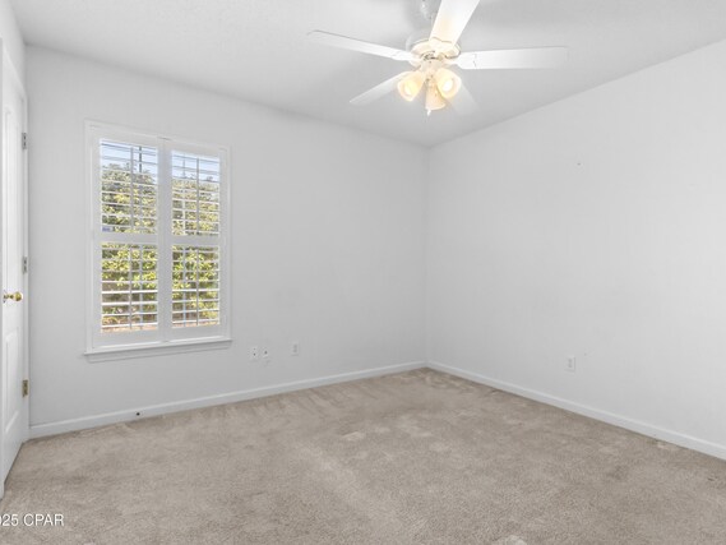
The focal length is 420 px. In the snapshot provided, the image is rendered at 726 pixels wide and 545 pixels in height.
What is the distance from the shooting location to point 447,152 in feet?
14.9

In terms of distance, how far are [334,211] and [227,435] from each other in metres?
2.21

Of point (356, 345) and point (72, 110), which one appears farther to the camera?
point (356, 345)

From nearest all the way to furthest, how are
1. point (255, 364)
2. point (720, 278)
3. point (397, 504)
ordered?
point (397, 504), point (720, 278), point (255, 364)

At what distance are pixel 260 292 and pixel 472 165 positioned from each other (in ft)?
7.93

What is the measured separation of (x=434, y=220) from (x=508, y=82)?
6.00 ft

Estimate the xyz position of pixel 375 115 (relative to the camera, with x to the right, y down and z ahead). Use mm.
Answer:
(123, -1443, 3881)

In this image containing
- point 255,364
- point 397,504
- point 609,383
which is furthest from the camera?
point 255,364

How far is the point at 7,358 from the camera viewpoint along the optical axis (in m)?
2.35

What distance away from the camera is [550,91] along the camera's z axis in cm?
324

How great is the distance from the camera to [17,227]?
2.60 meters

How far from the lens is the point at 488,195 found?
13.4 ft

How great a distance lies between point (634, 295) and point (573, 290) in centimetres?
47

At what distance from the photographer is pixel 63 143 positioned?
2905 millimetres

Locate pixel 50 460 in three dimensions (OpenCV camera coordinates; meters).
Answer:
(-1.79, 1.08, 2.50)

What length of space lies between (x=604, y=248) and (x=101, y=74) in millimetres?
3843

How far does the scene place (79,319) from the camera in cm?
296

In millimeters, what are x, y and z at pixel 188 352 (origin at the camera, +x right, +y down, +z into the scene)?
(-1363, 629, 3369)

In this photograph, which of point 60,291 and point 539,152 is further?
point 539,152

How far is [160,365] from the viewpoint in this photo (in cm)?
325

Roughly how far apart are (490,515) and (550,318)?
6.61 feet

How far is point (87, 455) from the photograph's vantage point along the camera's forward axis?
2571mm
